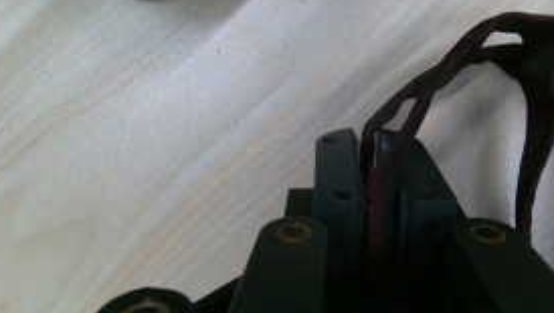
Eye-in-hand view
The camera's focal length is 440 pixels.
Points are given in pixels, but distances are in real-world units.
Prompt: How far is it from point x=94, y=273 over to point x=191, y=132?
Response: 5.2 cm

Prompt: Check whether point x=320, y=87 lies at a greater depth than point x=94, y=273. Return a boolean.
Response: False

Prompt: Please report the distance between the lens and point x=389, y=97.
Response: 10.9 cm

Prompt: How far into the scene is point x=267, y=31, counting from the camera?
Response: 11.6 cm

